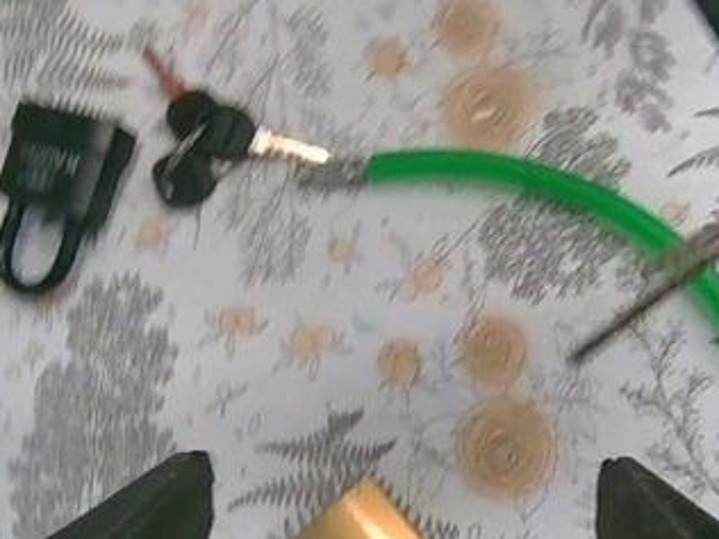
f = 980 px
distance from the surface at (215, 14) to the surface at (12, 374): 195 millimetres
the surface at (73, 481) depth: 438 millimetres
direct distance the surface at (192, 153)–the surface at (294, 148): 47 millimetres
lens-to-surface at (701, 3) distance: 105 millimetres
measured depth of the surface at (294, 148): 446 millimetres
